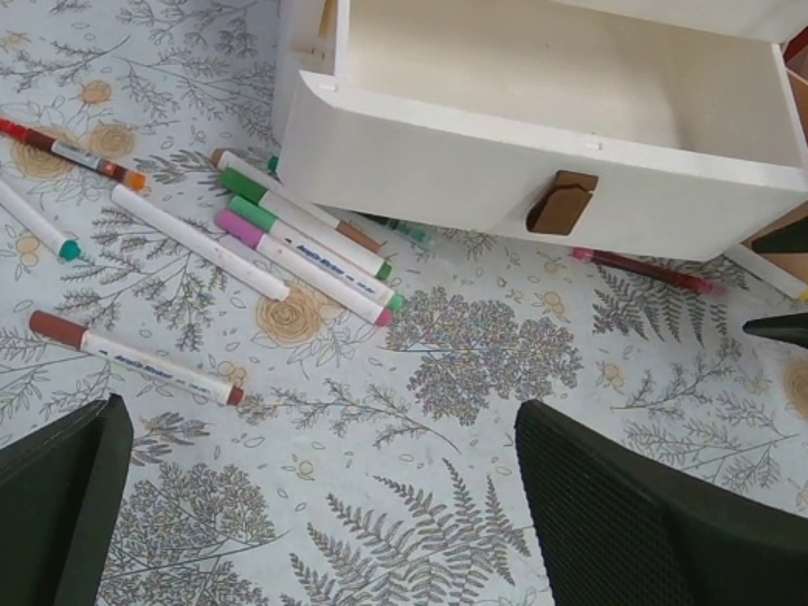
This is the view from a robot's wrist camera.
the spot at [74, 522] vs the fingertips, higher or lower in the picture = lower
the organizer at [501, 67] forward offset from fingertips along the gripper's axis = 11.3 inches
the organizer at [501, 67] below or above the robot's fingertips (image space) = above
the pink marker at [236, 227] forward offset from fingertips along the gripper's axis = 8.9 inches
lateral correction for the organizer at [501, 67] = right
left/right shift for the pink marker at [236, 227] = 2.2 inches to the left
